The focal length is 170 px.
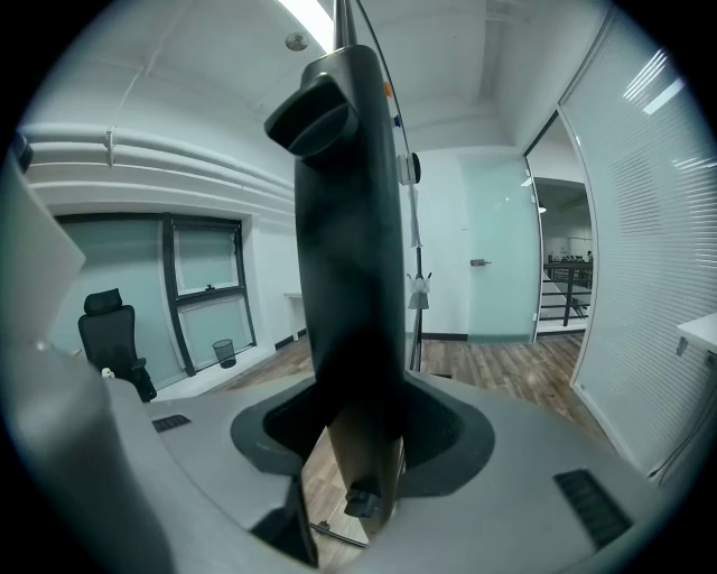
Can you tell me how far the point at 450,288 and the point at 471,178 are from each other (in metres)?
1.445

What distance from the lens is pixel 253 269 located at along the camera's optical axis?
1.945 meters

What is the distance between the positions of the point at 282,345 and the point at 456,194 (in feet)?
10.439

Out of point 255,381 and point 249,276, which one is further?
point 249,276

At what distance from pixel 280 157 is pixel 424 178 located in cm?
211.8

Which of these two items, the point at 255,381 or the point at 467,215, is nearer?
the point at 255,381

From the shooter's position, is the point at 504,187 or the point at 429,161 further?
the point at 429,161

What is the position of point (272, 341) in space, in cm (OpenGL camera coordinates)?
(-122.1, -76.7, -216.3)

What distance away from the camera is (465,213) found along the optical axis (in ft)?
5.943

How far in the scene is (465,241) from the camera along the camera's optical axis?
1.869 m

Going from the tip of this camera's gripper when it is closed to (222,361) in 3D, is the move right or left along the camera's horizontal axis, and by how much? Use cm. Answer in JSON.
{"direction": "left", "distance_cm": 161.1}

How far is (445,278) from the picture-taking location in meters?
2.044

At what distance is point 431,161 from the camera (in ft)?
6.116

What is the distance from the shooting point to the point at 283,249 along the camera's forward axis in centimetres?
238.6

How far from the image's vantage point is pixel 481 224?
1.750 meters

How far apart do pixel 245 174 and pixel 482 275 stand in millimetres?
2871

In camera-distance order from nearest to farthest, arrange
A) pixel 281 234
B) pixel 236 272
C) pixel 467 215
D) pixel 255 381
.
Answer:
1. pixel 255 381
2. pixel 467 215
3. pixel 236 272
4. pixel 281 234

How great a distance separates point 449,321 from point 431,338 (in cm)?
35.4

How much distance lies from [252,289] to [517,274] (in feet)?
11.019

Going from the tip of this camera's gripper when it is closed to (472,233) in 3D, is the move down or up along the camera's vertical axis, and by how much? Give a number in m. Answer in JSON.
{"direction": "up", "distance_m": 0.707}

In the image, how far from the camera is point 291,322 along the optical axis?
2510 mm

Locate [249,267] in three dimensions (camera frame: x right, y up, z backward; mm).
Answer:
(-1444, 253, -1976)

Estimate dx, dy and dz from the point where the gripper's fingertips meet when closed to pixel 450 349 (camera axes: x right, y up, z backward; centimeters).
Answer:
(116.2, -74.1, -182.3)

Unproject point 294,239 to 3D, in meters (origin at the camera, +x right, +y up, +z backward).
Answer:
(-1.058, 0.761, -2.567)

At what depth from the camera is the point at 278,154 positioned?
6.592ft

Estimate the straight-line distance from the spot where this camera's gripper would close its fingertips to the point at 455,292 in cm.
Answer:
227.4

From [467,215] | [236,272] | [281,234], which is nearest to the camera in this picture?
[467,215]
